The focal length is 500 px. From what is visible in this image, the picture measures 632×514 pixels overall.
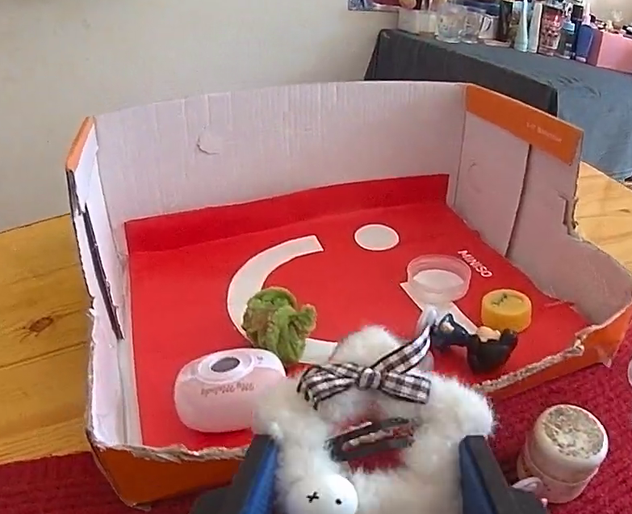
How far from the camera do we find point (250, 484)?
0.308 feet

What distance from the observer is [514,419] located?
0.220 metres

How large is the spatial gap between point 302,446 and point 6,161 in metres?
1.306

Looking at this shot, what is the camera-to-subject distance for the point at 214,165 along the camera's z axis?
0.338 meters

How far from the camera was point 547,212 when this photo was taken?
30.0 cm

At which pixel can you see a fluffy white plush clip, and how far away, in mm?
(392, 458), 109 mm

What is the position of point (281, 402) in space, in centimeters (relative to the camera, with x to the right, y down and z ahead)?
(-0.9, 3.5, 11.6)

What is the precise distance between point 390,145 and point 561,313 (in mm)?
179

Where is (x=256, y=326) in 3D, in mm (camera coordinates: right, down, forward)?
(-30, 35, 245)

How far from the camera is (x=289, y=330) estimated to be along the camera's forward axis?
24.4 centimetres

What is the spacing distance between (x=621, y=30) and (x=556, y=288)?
5.397ft

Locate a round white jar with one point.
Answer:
(566, 462)

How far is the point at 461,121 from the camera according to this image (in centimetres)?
37.3

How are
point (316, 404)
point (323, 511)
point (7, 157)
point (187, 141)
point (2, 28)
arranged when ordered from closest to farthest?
1. point (323, 511)
2. point (316, 404)
3. point (187, 141)
4. point (2, 28)
5. point (7, 157)

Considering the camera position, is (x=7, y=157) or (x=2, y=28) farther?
(x=7, y=157)

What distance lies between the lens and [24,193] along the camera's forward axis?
115.5 centimetres

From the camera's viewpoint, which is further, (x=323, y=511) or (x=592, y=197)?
(x=592, y=197)

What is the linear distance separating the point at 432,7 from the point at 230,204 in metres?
1.110

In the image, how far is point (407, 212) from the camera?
392 mm
